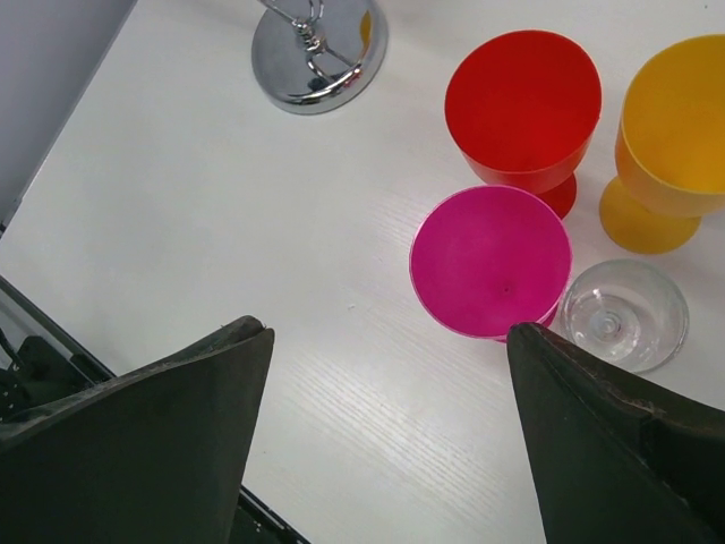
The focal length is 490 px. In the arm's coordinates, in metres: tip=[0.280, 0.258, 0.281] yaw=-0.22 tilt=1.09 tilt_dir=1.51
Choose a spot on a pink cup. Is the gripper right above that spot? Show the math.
Pink cup: at (491, 252)
Spot straight below the gripper: (492, 352)
Gap right in the picture ≈ 0.012 m
Gap up in the picture ≈ 0.064 m
Picture right, in the arm's axes = (cos(yaw), sin(yaw)) = (cos(-0.22), sin(-0.22)) = (0.976, -0.218)
Picture up, in the arm's axes = (-sin(yaw), cos(yaw)) = (0.218, 0.976)
Move = gap right × picture right + gap up × picture up = 0.012 × (0.976, -0.218) + 0.064 × (0.218, 0.976) = (0.026, 0.060) m
Target = tip + move = (0.280, 0.258) + (0.026, 0.060) = (0.306, 0.318) m
Distance to move = √(0.026² + 0.060²) = 0.065 m
Lined up (within 0.02 m)? 0.065 ≥ 0.02, so no
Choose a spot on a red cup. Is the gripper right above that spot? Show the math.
Red cup: at (521, 108)
Spot straight below the gripper: (492, 352)
Gap right in the picture ≈ 0.037 m
Gap up in the picture ≈ 0.154 m
Picture right, in the arm's axes = (cos(yaw), sin(yaw)) = (cos(-0.22), sin(-0.22)) = (0.976, -0.218)
Picture up, in the arm's axes = (-sin(yaw), cos(yaw)) = (0.218, 0.976)
Move = gap right × picture right + gap up × picture up = 0.037 × (0.976, -0.218) + 0.154 × (0.218, 0.976) = (0.070, 0.142) m
Target = tip + move = (0.280, 0.258) + (0.070, 0.142) = (0.350, 0.400) m
Distance to move = √(0.070² + 0.142²) = 0.158 m
Lined up (within 0.02 m)? 0.158 ≥ 0.02, so no
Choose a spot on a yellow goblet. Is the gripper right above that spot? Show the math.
Yellow goblet: at (718, 116)
Spot straight below the gripper: (492, 352)
Gap right in the picture ≈ 0.149 m
Gap up in the picture ≈ 0.132 m
Picture right, in the arm's axes = (cos(yaw), sin(yaw)) = (cos(-0.22), sin(-0.22)) = (0.976, -0.218)
Picture up, in the arm's axes = (-sin(yaw), cos(yaw)) = (0.218, 0.976)
Move = gap right × picture right + gap up × picture up = 0.149 × (0.976, -0.218) + 0.132 × (0.218, 0.976) = (0.174, 0.096) m
Target = tip + move = (0.280, 0.258) + (0.174, 0.096) = (0.454, 0.354) m
Distance to move = √(0.174² + 0.096²) = 0.199 m
Lined up (within 0.02 m)? 0.199 ≥ 0.02, so no
